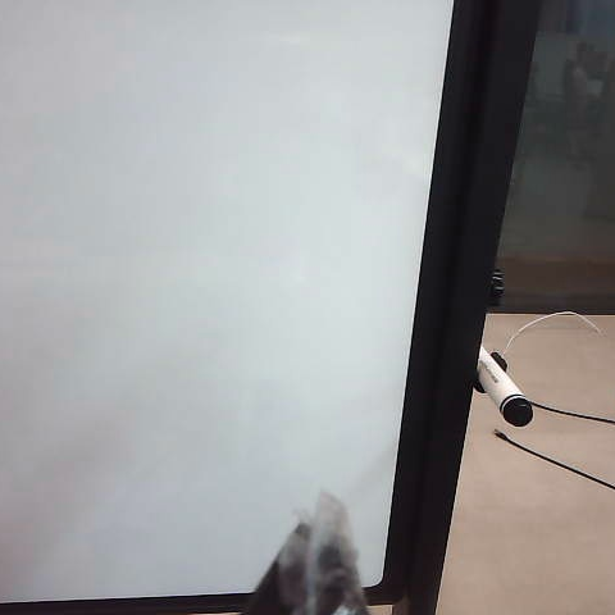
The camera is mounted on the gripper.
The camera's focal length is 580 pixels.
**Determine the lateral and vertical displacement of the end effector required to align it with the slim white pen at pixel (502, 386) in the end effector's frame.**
7.5 centimetres to the right, then 11.3 centimetres down

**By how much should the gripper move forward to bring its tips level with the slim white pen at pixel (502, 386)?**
Approx. 17.7 centimetres

